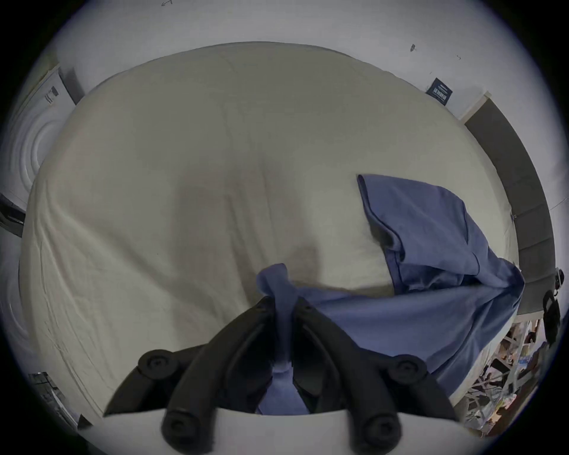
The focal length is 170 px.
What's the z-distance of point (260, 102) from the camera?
7.1 inches.
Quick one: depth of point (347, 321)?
4.6 inches.
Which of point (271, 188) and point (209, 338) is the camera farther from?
Point (271, 188).
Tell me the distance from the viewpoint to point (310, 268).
5.0 inches.
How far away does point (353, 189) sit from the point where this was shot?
6.2 inches.
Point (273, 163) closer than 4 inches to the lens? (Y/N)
N.
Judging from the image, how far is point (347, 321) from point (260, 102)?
10.4 inches.
